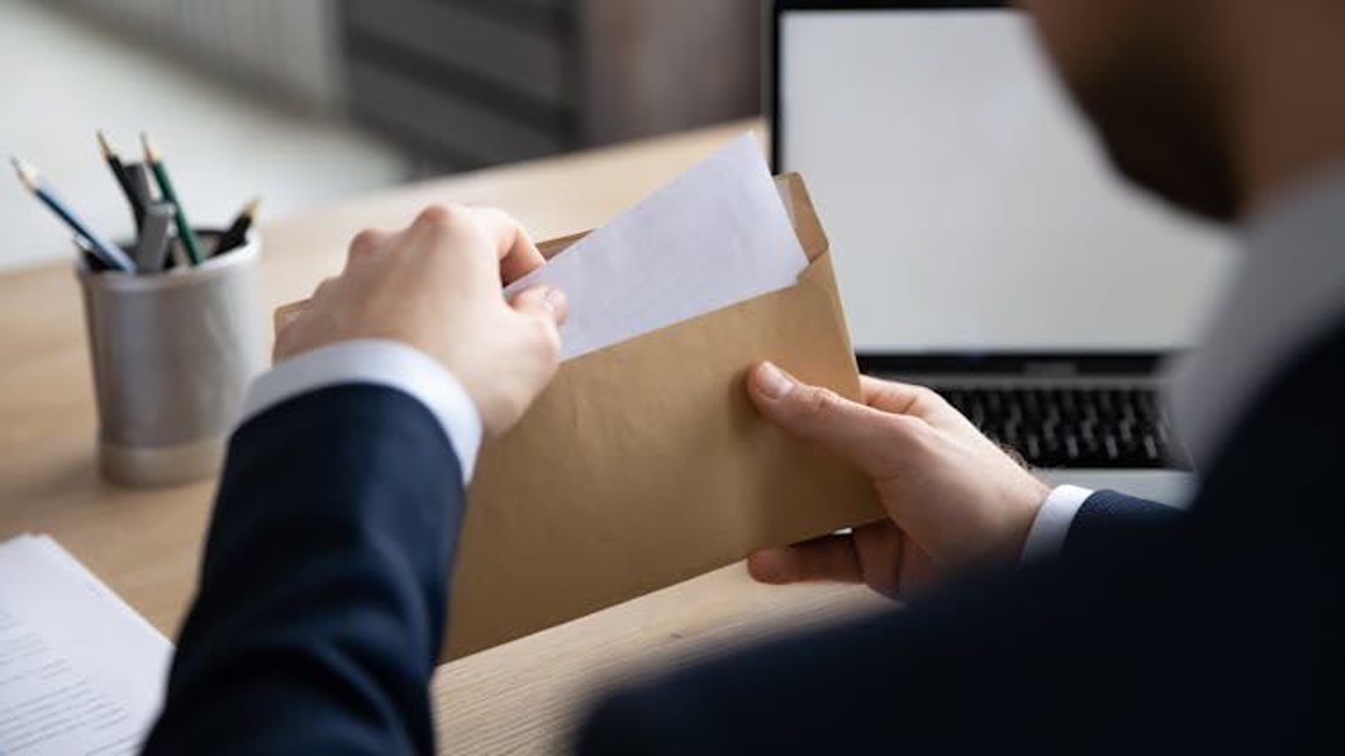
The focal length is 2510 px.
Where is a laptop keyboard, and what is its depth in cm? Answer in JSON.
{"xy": [1072, 425], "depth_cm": 120.5}
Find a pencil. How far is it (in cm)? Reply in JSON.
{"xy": [175, 202], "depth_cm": 115.6}
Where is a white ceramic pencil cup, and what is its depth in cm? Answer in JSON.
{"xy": [172, 364], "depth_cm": 115.1}
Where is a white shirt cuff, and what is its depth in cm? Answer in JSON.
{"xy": [379, 373], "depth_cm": 82.8}
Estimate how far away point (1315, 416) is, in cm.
62.9
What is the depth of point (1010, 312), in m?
1.264
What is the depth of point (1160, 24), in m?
0.678
